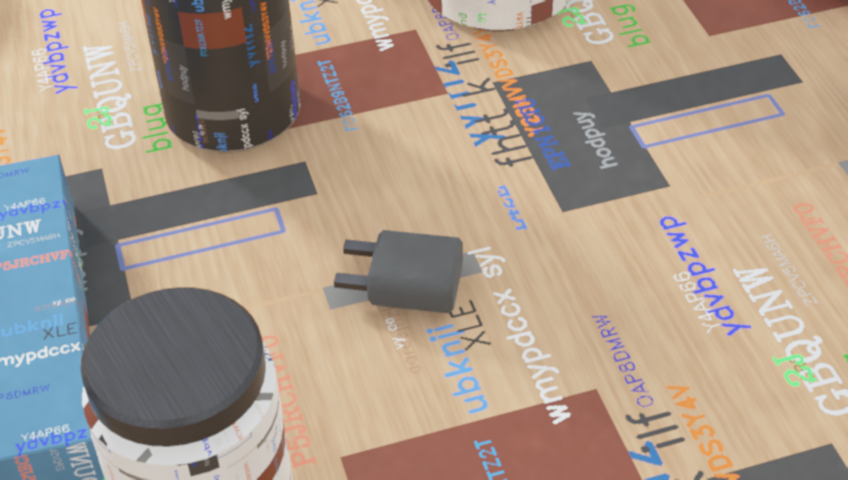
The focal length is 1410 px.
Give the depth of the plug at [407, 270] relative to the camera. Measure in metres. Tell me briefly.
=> Roughly 0.654 meters from the viewpoint.
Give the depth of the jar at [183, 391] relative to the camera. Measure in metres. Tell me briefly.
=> Roughly 0.498 meters from the viewpoint.
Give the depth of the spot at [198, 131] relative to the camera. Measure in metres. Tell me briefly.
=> Roughly 0.732 meters from the viewpoint.
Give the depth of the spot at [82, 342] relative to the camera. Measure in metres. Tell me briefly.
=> Roughly 0.613 meters from the viewpoint.
